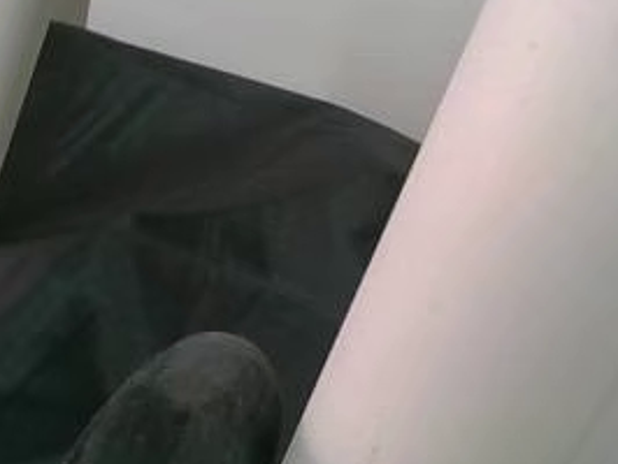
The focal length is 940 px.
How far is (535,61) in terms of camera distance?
60mm

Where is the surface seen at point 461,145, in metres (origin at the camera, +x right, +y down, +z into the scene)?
(0.010, -0.006, 0.064)

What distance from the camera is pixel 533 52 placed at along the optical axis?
0.198 feet

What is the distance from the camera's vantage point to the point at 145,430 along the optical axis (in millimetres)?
70

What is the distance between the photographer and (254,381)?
82 millimetres

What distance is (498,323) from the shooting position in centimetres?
6.2

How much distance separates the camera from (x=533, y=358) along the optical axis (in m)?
0.061

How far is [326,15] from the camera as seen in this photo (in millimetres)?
547

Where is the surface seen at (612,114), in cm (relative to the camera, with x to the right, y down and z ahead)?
(1.9, -0.7, 5.8)

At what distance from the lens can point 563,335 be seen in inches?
2.38

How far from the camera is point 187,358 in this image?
8.2 centimetres
